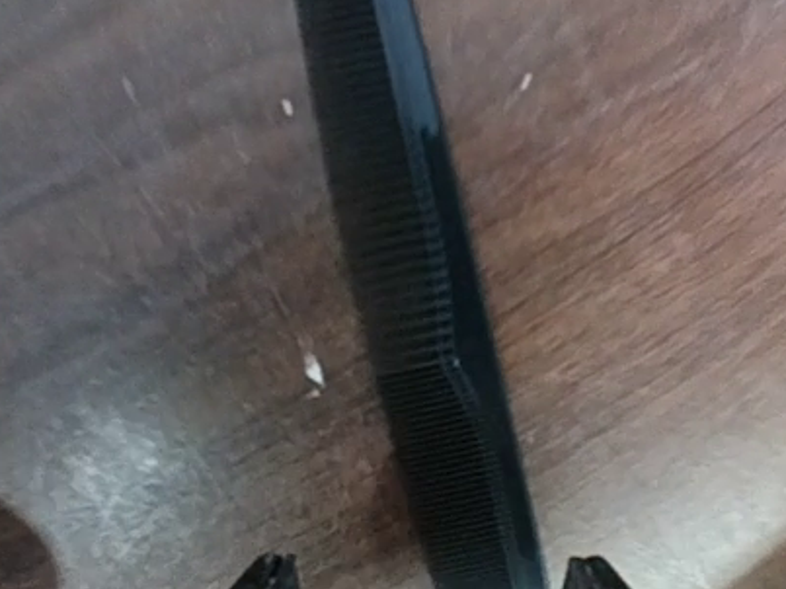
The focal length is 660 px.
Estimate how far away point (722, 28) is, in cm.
13.5
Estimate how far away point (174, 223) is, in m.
0.129
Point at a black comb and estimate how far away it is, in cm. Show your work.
Position in the image: (383, 141)
Edge pixels: (368, 350), (488, 323)
Apparent size = √((488 - 368)² + (350 - 323)²) = 123 px
True size ≈ 2.4 cm
Depth = focal length × true size / apparent size = 660 × 2.4 / 123 = 12.9 cm
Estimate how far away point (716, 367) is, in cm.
12.6
